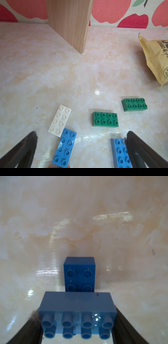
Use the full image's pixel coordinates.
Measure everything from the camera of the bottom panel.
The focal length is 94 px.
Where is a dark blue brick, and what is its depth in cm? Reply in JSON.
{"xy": [79, 274], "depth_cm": 9.5}
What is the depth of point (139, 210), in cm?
9.1
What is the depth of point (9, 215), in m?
0.101
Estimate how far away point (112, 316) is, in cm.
7.2
